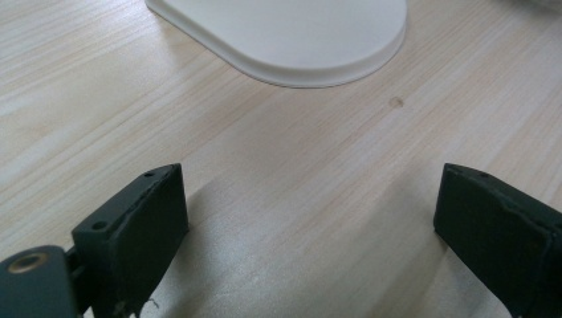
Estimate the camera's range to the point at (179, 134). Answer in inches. 4.7 inches
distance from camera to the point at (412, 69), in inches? 5.4 inches
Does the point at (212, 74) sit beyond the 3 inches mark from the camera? yes
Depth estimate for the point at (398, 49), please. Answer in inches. 5.7 inches
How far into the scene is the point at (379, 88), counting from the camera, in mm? 132 millimetres
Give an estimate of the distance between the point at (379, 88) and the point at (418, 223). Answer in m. 0.063 metres
